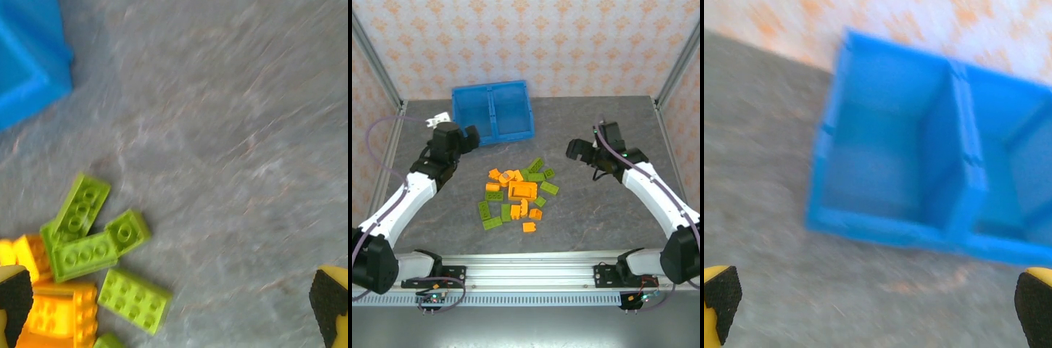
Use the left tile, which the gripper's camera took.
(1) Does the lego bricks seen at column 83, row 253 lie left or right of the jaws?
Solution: left
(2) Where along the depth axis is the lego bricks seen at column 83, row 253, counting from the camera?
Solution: 28.3 centimetres
